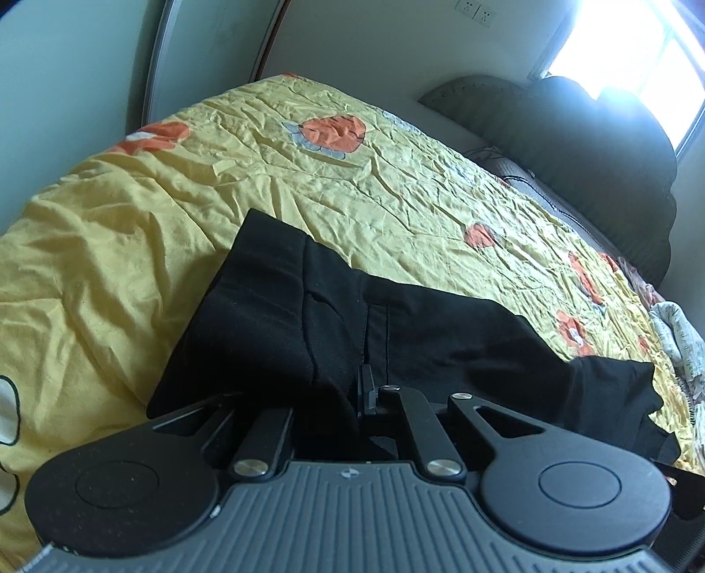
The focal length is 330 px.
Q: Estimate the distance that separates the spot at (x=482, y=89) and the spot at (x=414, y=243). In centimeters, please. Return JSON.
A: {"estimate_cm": 127.1}
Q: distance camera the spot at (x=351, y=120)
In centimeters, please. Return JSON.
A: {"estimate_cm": 51.7}
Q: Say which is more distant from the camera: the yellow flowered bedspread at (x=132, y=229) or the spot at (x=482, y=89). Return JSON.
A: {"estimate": "spot at (x=482, y=89)"}
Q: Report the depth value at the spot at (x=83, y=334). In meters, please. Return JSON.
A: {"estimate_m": 0.130}
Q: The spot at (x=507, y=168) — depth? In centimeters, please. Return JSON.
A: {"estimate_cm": 113.6}
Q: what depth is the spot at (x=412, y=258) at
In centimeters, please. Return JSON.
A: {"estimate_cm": 31.8}
